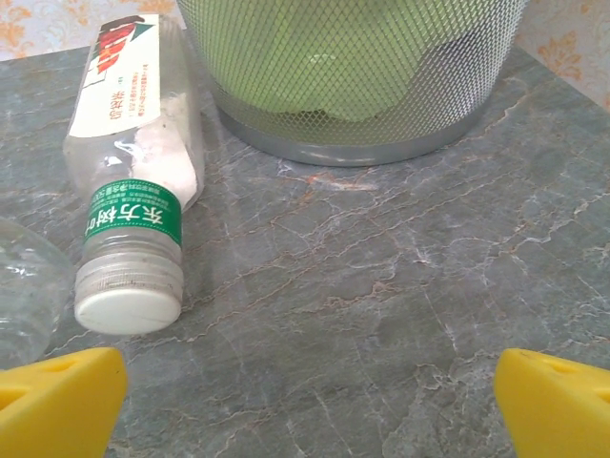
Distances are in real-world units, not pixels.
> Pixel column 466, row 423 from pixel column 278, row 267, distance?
Roughly 104 millimeters.
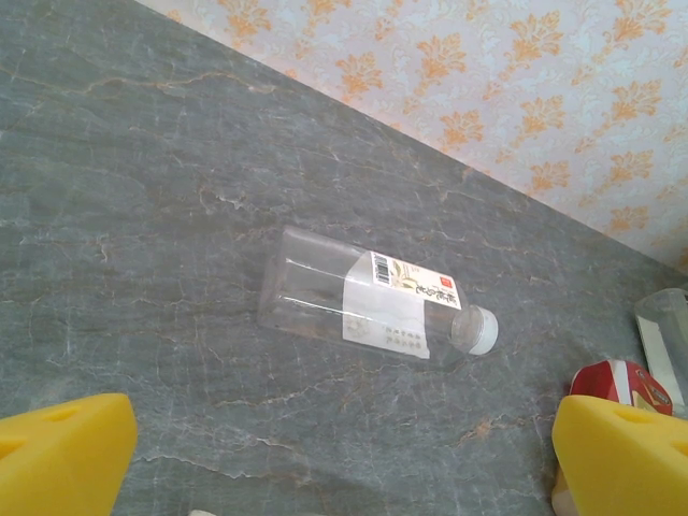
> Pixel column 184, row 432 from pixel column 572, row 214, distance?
Roughly 576 millimeters.
